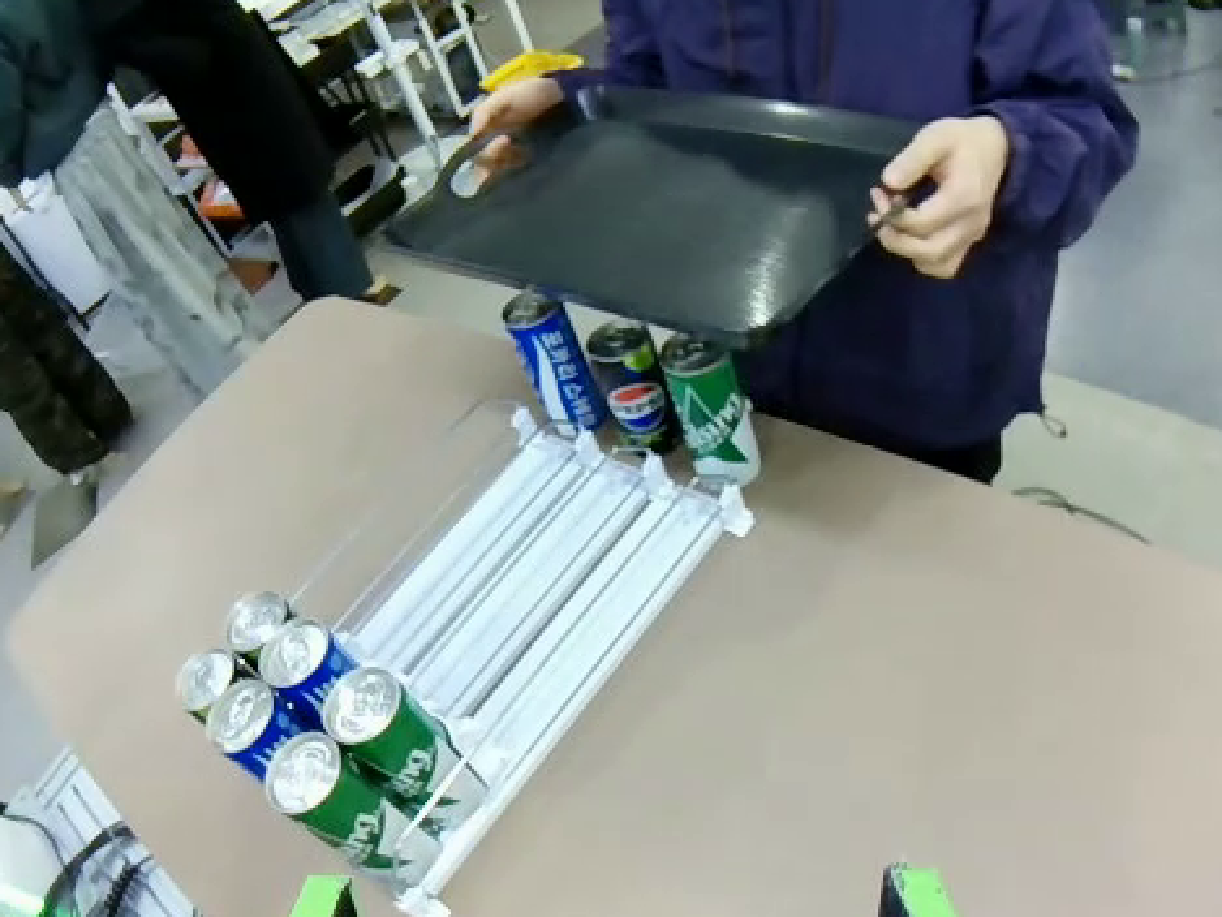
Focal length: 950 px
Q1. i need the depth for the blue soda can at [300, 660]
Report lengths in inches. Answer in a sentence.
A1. That's 22.5 in.

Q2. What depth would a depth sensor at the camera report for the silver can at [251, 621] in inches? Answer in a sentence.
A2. It's 24.7 in away.

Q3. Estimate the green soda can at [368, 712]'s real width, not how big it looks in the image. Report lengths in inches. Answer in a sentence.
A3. I'd estimate 1.9 in.

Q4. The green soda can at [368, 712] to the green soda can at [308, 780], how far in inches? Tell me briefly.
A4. Around 2.1 in, point to point.

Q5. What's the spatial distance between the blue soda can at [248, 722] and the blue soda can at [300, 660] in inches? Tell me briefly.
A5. Straight line: 2.0 in.

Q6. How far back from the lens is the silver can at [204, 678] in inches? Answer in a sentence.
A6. It's 24.1 in away.

